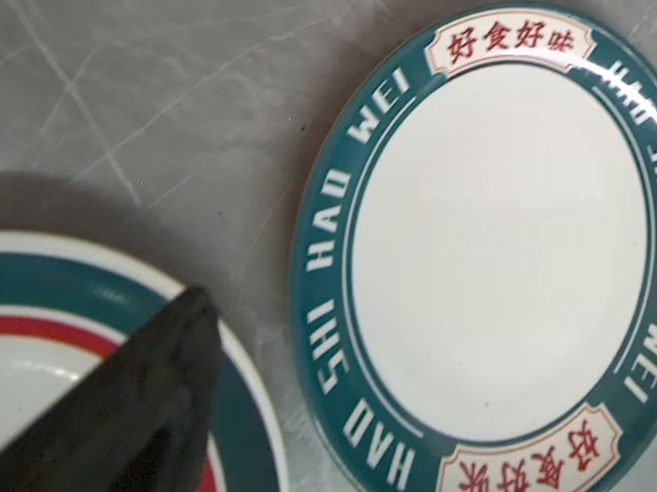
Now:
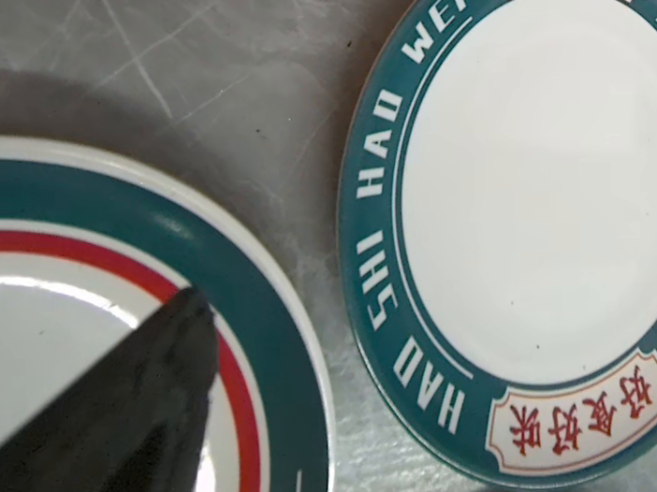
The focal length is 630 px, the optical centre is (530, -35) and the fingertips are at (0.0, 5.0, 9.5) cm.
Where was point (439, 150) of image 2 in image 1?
[387, 221]
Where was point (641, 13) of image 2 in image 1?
[578, 82]
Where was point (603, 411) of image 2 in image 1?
[551, 464]
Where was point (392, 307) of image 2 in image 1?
[343, 371]
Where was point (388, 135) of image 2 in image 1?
[337, 210]
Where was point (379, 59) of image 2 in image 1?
[327, 141]
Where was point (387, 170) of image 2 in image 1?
[337, 243]
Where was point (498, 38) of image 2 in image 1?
[440, 115]
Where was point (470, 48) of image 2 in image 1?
[414, 125]
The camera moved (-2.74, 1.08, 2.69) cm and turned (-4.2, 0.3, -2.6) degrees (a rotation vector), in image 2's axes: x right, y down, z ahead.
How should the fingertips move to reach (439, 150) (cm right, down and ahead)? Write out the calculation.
Same point in image 1: (387, 221)
Lens distortion: small
Corrected for the turn = (387, 221) rotated by (4.2, -0.3, 2.6) degrees = (377, 162)
Disparity in x = 377 - 439 = -62 px
Pixels from centre = 377 - 530 = -153 px
Depth = (focal length * move right - pixels from centre * move ahead) / disparity = (630 * (-2.74) - (-153) * 2.69) / (-62) = (-1726.2 - (-411.57)) / (-62) = -1314.63 / (-62) = 21.2 cm
Right of the camera ≈ -3.1 cm
Down from the camera ≈ 5.9 cm
From the fingertips = (right, down, depth) - fingertips = (-3.1, 5.9, 21.2) - (0.0, 5.0, 9.5) = (-3.1, 0.9, 11.7) cm
Would closing now pinch that exact spot? no
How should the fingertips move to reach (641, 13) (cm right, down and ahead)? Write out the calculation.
Same point in image 1: (578, 82)
Lens distortion: small
Corrected for the turn = (578, 82) rotated by (4.2, -0.3, 2.6) degrees = (570, 37)
Disparity in x = 570 - 641 = -71 px
Pixels from centre = 570 - 530 = 40 px
Depth = (focal length * move right - pixels from centre * move ahead) / disparity = (630 * (-2.74) - 40 * 2.69) / (-71) = (-1726.2 - 107.6) / (-71) = -1833.8 / (-71) = 25.8 cm
Right of the camera = (x - centre x) * depth / focal length = (641 - 530) * 25.8 / 630 = 4.5 cm
Down from the camera = (y - centre y) * depth / focal length = (13 - (-35)) * 25.8 / 630 = 2.0 cm
From the fingertips = (right, down, depth) - fingertips = (4.5, 2.0, 25.8) - (0.0, 5.0, 9.5) = (4.5, -3.0, 16.3) cm
Would closing now pinch that exact spot? no
